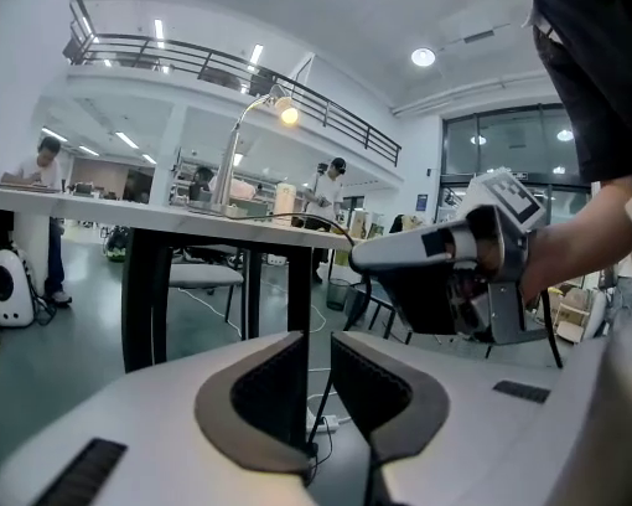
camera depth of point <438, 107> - 136 in
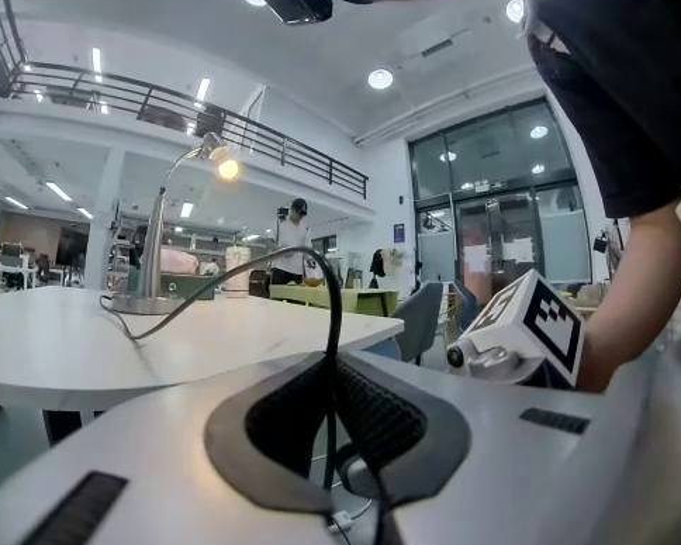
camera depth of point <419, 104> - 155 in
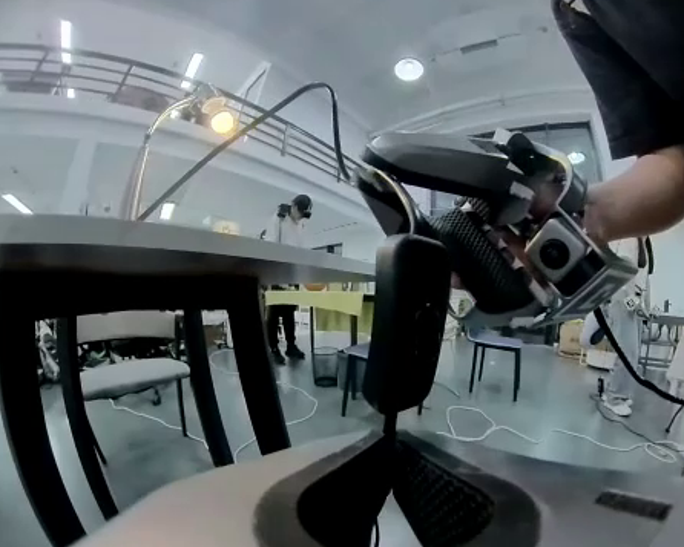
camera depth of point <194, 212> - 166 in
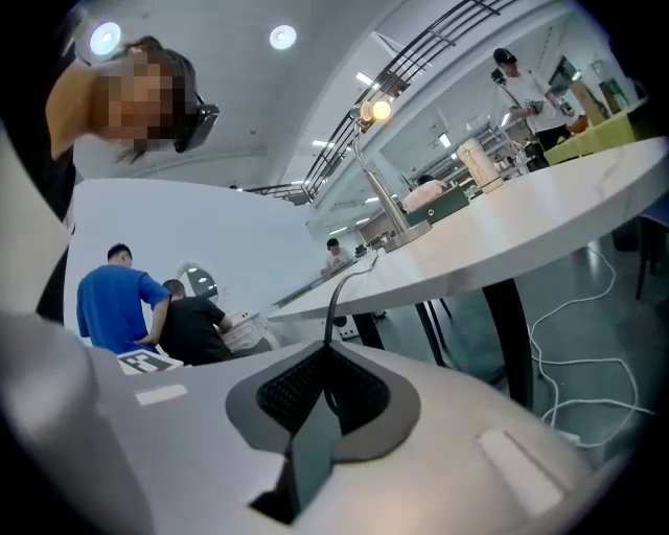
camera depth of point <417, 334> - 43 in
